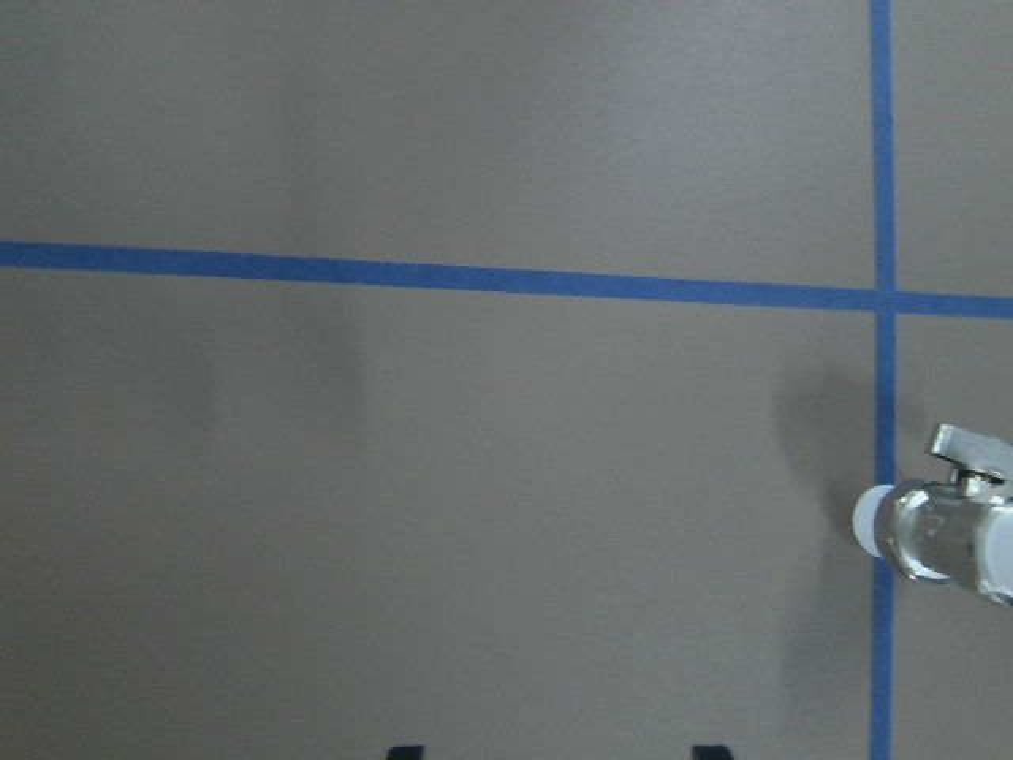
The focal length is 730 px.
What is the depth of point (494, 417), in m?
0.308
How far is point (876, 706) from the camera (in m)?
0.324
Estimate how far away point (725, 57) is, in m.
0.323
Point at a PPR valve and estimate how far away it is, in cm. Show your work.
Pixel: (937, 531)
Opposite edges: (927, 579), (968, 431)
Apparent size = sqrt((968 - 927)**2 + (579 - 431)**2) = 154 px
True size ~ 5.9 cm
Depth = focal length * true size / apparent size = 730 * 5.9 / 154 = 28.0 cm
